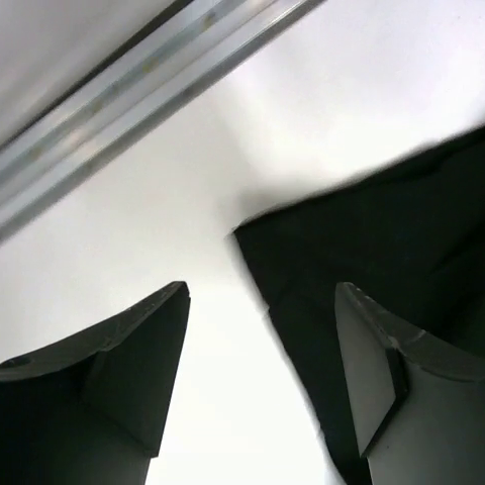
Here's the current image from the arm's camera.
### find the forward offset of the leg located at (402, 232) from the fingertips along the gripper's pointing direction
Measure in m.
0.080 meters

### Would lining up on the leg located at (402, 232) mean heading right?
yes

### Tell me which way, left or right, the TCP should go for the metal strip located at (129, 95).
left

